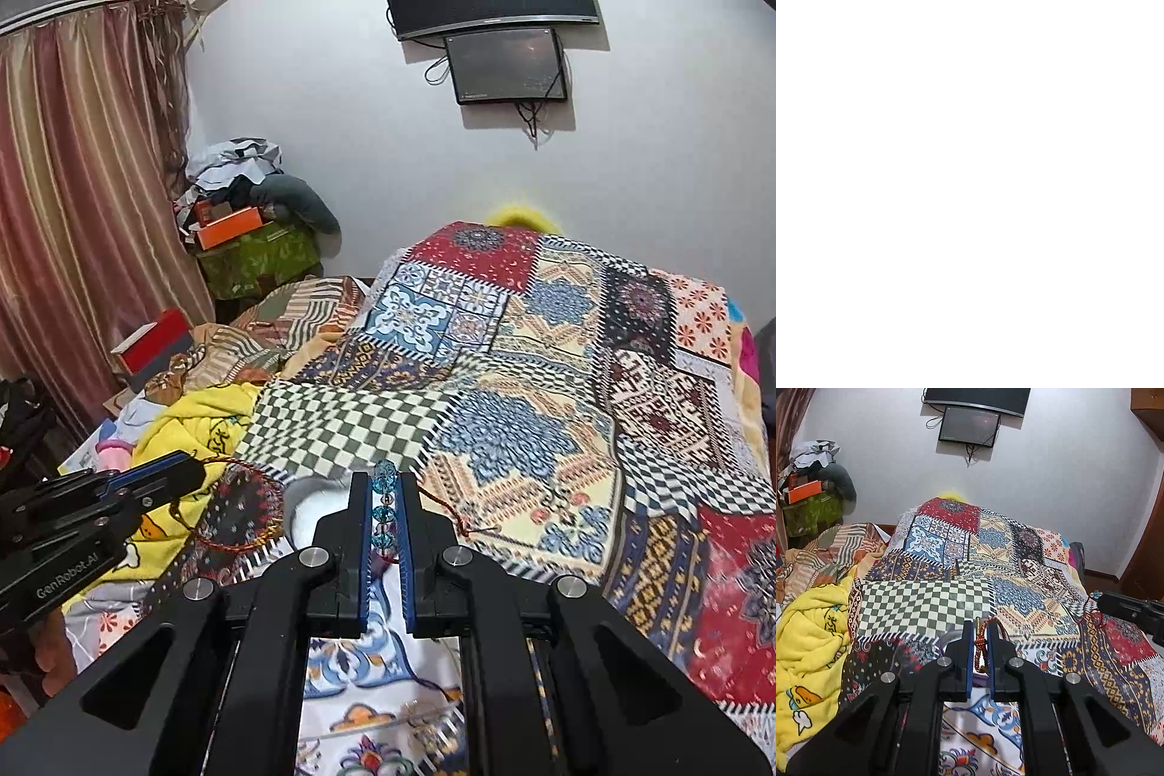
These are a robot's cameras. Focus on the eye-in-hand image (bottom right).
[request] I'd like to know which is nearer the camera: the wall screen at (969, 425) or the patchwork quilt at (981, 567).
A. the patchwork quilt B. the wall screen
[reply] A
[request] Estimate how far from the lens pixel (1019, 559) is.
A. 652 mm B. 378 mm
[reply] A
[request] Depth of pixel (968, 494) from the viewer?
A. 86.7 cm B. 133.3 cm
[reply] B
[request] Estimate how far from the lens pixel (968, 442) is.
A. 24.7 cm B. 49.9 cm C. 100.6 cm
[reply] C
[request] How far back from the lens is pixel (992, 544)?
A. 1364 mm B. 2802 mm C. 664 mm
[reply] C
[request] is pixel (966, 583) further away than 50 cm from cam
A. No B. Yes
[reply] A
